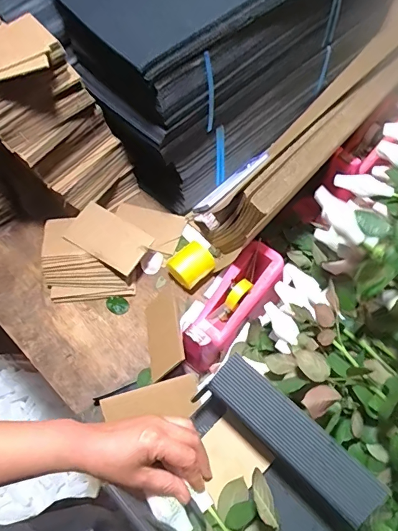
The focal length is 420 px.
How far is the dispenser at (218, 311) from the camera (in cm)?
64.2
